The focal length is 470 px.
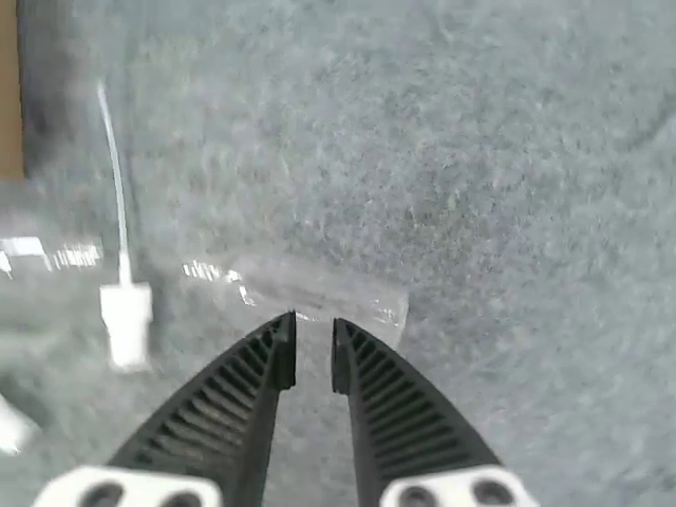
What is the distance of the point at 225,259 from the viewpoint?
0.270 m

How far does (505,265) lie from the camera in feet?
0.943

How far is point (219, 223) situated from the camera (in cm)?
27.2

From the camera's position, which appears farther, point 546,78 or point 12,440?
point 546,78

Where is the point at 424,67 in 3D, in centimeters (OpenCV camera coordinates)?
(4.8, -11.7, 29.8)

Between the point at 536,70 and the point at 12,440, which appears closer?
the point at 12,440

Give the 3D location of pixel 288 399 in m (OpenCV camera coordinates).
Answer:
(-0.032, 0.080, 0.263)

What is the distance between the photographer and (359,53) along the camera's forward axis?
29.4 cm

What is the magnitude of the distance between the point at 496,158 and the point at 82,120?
244 millimetres

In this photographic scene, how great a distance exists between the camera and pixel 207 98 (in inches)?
11.02

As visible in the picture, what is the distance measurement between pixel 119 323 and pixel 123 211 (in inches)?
2.48

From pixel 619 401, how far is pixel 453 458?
0.824 ft

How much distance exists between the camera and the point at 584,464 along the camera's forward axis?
0.915 feet

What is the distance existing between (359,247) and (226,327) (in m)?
0.088

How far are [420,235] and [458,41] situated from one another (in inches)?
5.13

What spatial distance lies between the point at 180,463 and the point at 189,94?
0.243 m

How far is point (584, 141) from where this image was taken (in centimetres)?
30.7

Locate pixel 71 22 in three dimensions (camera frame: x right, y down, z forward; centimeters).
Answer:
(-15.9, -13.4, 27.5)

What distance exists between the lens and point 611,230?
299 mm

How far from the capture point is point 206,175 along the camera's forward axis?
0.900 ft
